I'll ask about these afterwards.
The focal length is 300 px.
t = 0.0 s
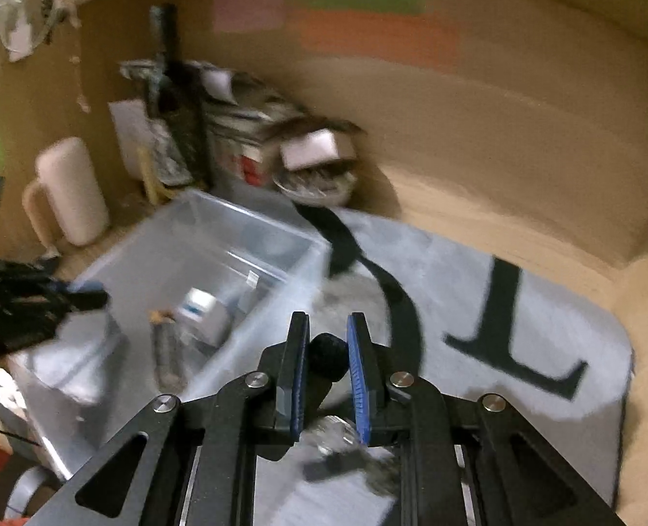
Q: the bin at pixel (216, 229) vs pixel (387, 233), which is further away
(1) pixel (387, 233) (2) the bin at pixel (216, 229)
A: 1
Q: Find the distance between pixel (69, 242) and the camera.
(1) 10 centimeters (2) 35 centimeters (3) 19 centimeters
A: 2
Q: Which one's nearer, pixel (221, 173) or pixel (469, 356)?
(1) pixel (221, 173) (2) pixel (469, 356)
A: 2
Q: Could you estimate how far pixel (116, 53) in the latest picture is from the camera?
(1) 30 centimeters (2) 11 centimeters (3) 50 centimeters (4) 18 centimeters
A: 1
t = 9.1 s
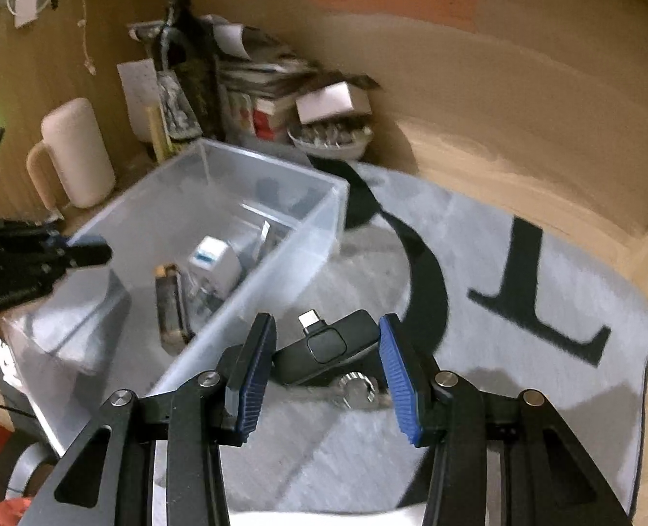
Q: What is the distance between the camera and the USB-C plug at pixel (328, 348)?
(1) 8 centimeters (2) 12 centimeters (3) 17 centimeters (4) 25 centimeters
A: 2
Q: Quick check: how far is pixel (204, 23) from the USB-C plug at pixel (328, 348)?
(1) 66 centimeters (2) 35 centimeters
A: 2
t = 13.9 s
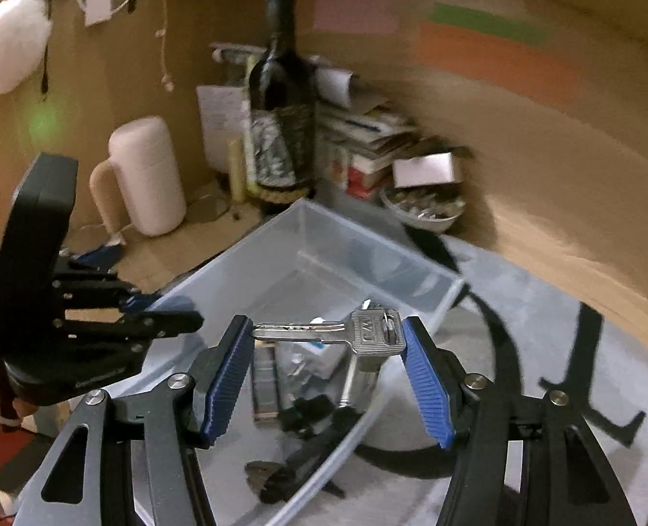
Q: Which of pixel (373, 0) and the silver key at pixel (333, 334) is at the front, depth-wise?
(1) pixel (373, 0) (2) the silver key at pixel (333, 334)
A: 2
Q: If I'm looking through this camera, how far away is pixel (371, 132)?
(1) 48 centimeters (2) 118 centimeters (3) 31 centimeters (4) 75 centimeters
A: 3
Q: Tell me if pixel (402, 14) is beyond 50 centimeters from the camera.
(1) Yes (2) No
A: 2
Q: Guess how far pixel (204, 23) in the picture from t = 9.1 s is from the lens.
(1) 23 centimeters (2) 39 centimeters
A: 1
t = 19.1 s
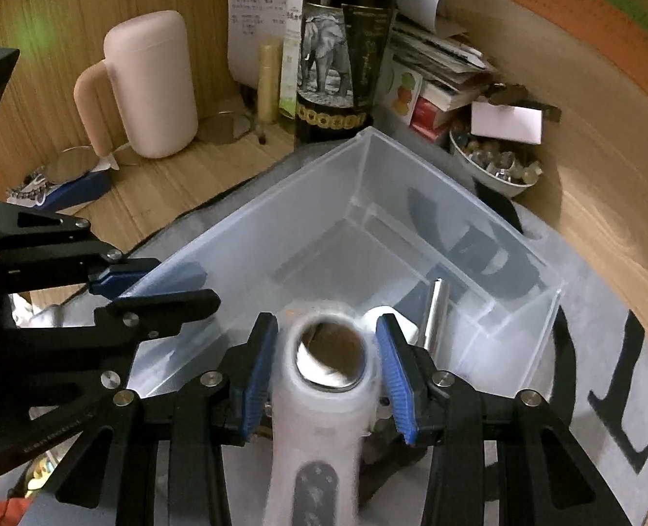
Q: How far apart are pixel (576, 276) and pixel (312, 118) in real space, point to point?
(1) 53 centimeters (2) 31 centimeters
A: 2
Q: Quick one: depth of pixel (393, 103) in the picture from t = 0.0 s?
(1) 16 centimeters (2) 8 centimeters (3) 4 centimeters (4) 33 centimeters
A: 4
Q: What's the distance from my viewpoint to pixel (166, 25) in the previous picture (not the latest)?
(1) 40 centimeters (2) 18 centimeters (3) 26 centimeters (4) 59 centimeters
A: 3
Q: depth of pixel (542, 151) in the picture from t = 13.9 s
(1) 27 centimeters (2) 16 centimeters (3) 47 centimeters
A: 1
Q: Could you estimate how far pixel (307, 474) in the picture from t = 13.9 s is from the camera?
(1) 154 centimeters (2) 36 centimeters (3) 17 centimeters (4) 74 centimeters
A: 3
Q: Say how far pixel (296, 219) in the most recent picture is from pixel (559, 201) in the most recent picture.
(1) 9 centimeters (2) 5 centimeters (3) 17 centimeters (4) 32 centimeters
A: 4
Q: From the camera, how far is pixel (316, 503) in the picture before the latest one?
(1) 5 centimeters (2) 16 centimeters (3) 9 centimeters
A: 2
